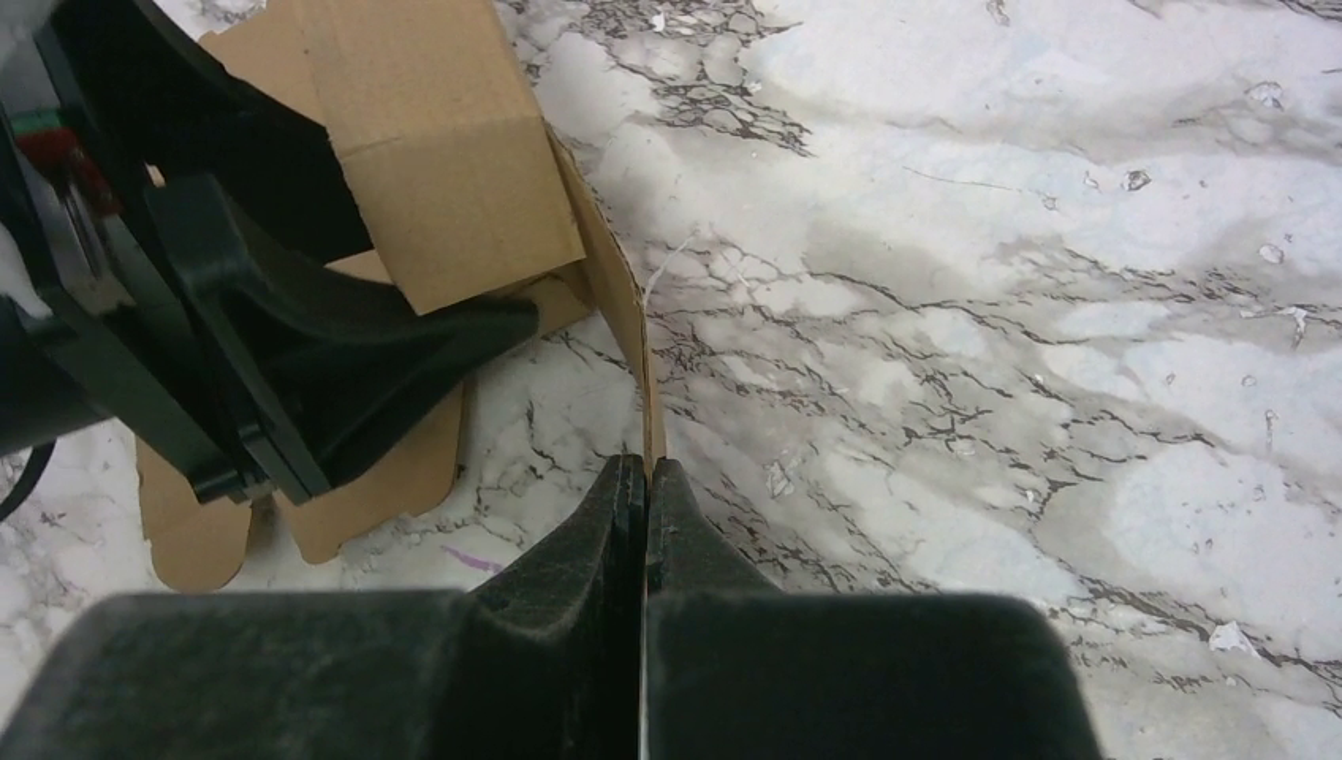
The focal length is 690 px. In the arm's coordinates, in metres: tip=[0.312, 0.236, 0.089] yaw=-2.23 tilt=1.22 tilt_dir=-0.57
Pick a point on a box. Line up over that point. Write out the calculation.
Box: pixel (398, 70)
Where the gripper would land: (720, 518)
Gap right in the image ≈ -0.049 m
Gap up in the image ≈ 0.089 m
Image right, in the arm's axes = (cos(yaw), sin(yaw)) = (cos(-2.23), sin(-2.23)) = (-0.612, -0.790)
Image up, in the arm's axes = (-sin(yaw), cos(yaw)) = (0.790, -0.612)
Move = gap right × image right + gap up × image up = -0.049 × (-0.612, -0.790) + 0.089 × (0.790, -0.612) = (0.100, -0.016) m
Goal = tip + move = (0.312, 0.236) + (0.100, -0.016) = (0.412, 0.220) m
Distance to move = √(0.100² + (-0.016)²) = 0.101 m
Lined up before moving (within 0.02 m)? 0.101 ≥ 0.02, so no
